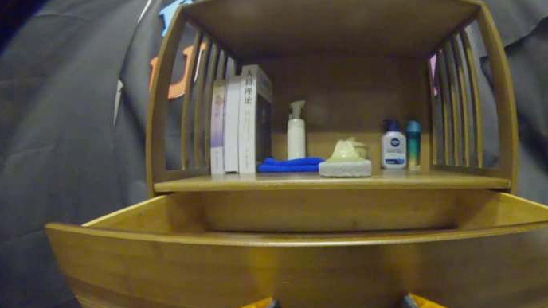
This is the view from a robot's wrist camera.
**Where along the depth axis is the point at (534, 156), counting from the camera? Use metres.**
0.531 m

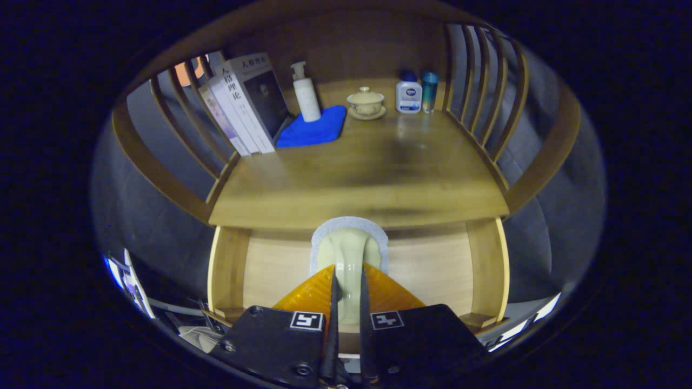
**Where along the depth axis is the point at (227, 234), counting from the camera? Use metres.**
0.288 m

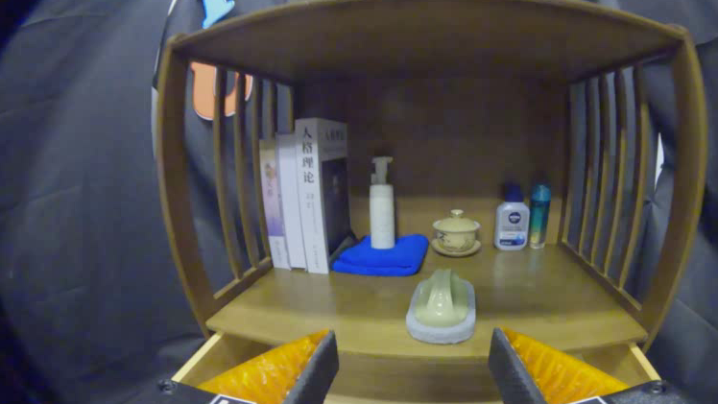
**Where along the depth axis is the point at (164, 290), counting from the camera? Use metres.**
1.052 m

